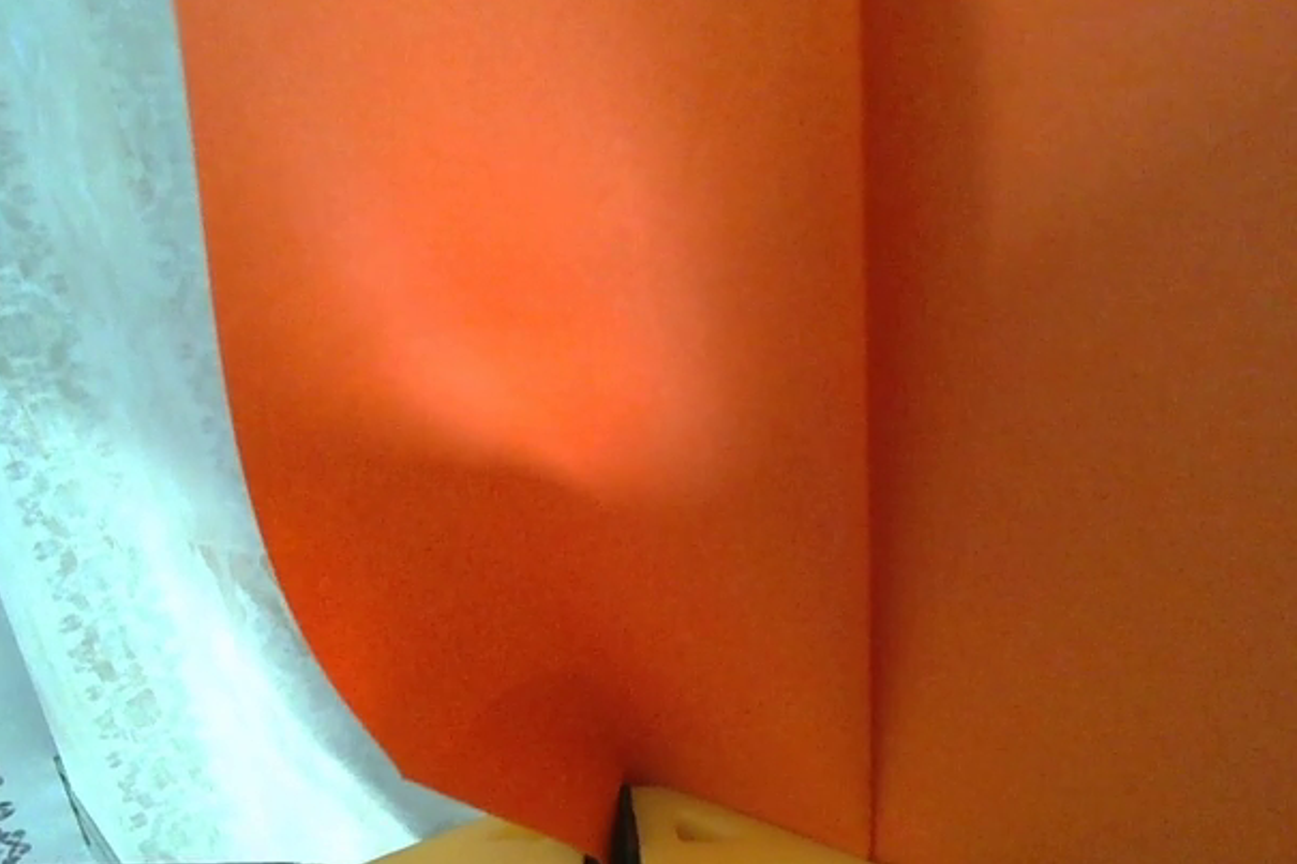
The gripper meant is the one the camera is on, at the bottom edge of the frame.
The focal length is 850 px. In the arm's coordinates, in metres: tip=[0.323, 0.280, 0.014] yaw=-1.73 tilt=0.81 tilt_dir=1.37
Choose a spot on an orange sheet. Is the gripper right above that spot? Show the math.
Orange sheet: pixel (541, 251)
Where the gripper would land: (642, 808)
Gap right in the picture: about -0.010 m
Gap up in the picture: about 0.060 m
Picture right, in the arm's axes = (cos(yaw), sin(yaw)) = (cos(-1.73), sin(-1.73)) = (-0.159, -0.987)
Picture up, in the arm's axes = (-sin(yaw), cos(yaw)) = (0.987, -0.159)
Move = gap right * picture right + gap up * picture up = -0.010 * (-0.159, -0.987) + 0.060 * (0.987, -0.159) = (0.061, 0.000) m
Target = tip + move = (0.323, 0.280) + (0.061, 0.000) = (0.384, 0.280) m
Distance to move = sqrt(0.061^2 + 0.000^2) = 0.061 m
Lined up (within 0.02 m)? 0.061 >= 0.02, so no
